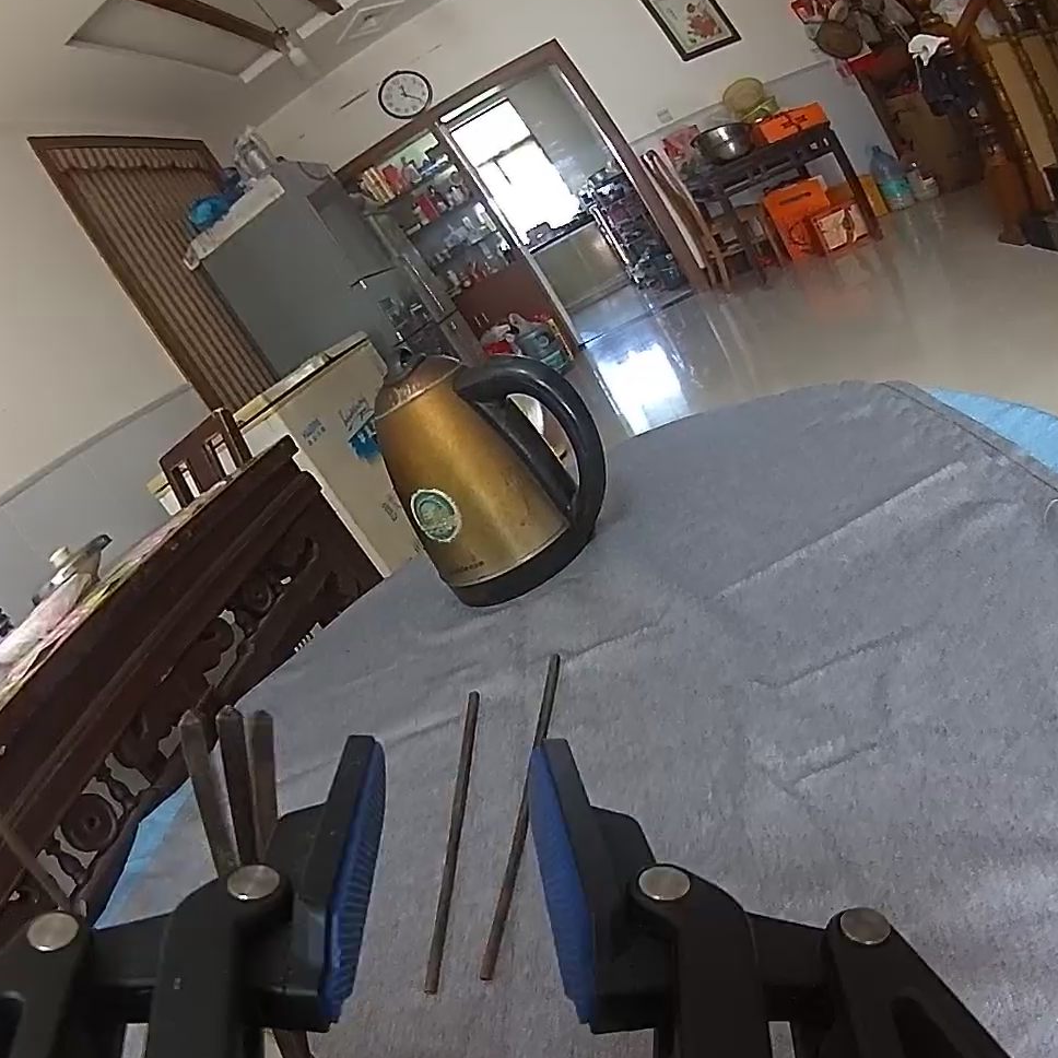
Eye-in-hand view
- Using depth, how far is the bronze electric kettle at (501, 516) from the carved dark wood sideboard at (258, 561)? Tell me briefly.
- Close to 48.2 cm.
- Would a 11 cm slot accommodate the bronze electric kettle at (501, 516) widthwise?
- no
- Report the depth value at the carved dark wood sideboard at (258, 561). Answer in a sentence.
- I'd estimate 92.8 cm.
